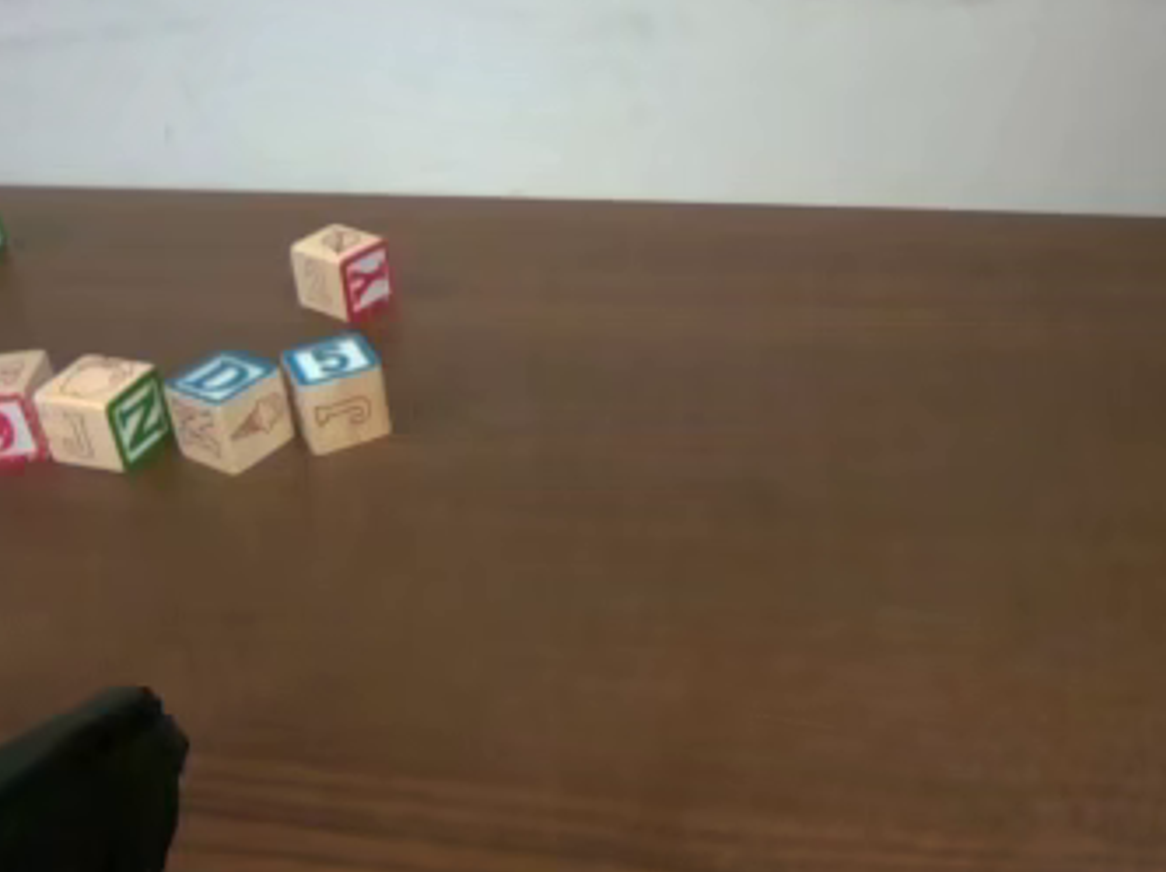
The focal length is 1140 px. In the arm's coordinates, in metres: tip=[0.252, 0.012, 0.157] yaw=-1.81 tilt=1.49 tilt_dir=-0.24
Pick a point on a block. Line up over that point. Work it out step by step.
Block: at (222, 393)
Spot straight below the gripper: below the picture
Error right in the picture ~ -0.177 m
Error up in the picture ~ 0.272 m
Picture right, in the arm's axes = (cos(yaw), sin(yaw)) = (cos(-1.81), sin(-1.81)) = (-0.237, -0.972)
Picture up, in the arm's axes = (-sin(yaw), cos(yaw)) = (0.972, -0.237)
Move = error right * picture right + error up * picture up = -0.177 * (-0.237, -0.972) + 0.272 * (0.972, -0.237) = (0.306, 0.108) m
Target = tip + move = (0.252, 0.012) + (0.306, 0.108) = (0.558, 0.120) m
Distance to move = sqrt(0.306**2 + 0.108**2) = 0.324 m
Already lined up (within 0.02 m)? 0.324 >= 0.02, so no
